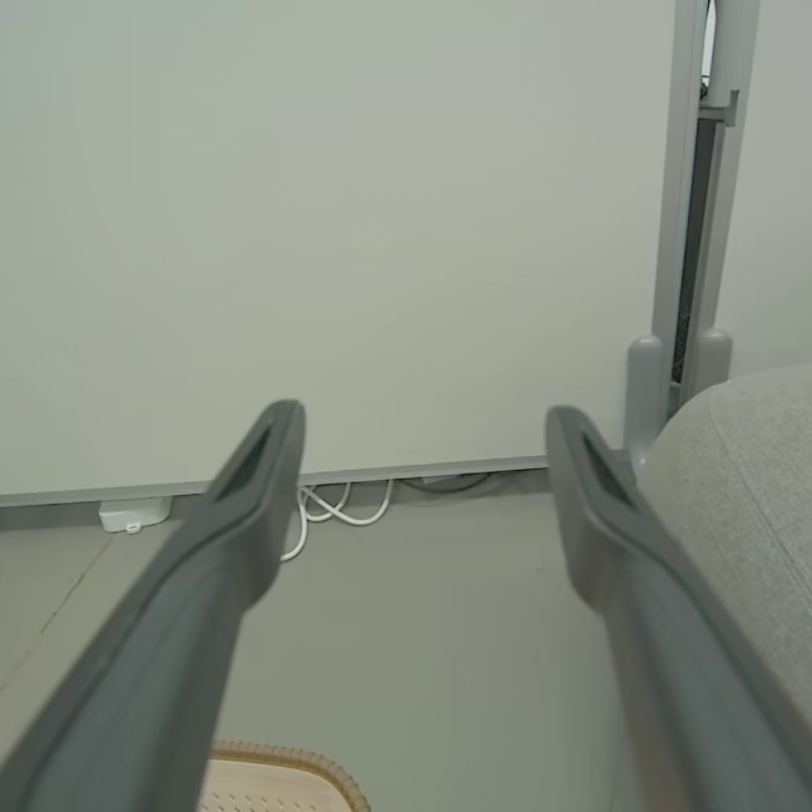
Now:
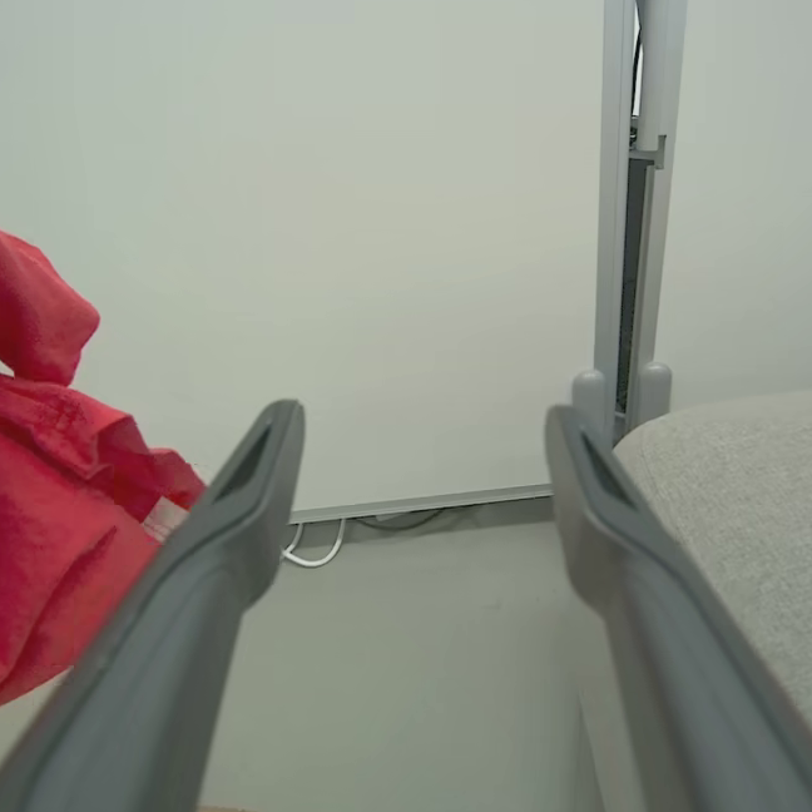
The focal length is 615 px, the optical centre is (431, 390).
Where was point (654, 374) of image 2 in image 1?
[714, 341]
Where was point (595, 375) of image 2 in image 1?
[653, 341]
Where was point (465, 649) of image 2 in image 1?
[511, 611]
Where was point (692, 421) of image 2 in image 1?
[763, 384]
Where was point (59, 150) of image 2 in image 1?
[122, 105]
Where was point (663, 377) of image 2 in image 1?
[723, 345]
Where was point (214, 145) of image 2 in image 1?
[274, 100]
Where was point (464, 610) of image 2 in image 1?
[510, 574]
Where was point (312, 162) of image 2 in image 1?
[371, 117]
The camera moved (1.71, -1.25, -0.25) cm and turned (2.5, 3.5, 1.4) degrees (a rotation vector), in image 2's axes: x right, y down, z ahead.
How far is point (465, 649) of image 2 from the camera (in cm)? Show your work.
Match in image 1: (511, 611)
Lens distortion: small
With the camera's turn undone = (511, 611) rotated by (-2.5, -3.5, -1.4) degrees = (480, 639)
Parallax in x = 480 − 465 = 15 px
Pixels from centre = 480 − 431 = 49 px
Depth = (focal length × move right − pixels from centre × move ahead) / parallax = (615 × 1.71 − 49 × (-0.25)) / 15 = (1051.65 − (-12.25)) / 15 = 1063.9 / 15 = 70.9 cm
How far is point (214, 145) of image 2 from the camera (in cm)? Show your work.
Match in image 1: (274, 100)
Lens distortion: small
With the camera's turn undone = (274, 100) rotated by (-2.5, -3.5, -1.4) degrees = (230, 132)
Parallax in x = 230 − 214 = 16 px
Pixels from centre = 230 − 431 = -201 px
Depth = (focal length × move right − pixels from centre × move ahead) / parallax = (615 × 1.71 − (-201) × (-0.25)) / 16 = (1051.65 − 50.25) / 16 = 1001.4 / 16 = 62.6 cm
